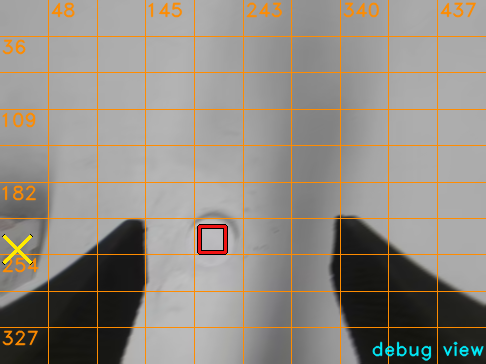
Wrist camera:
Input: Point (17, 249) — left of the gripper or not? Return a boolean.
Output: true
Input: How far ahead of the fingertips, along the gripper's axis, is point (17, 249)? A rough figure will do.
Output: 12 cm
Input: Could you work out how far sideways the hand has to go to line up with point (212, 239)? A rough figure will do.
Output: left by 2 cm
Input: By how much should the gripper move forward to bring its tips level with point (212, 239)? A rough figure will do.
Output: 15 cm
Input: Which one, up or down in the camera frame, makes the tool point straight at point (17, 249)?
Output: down
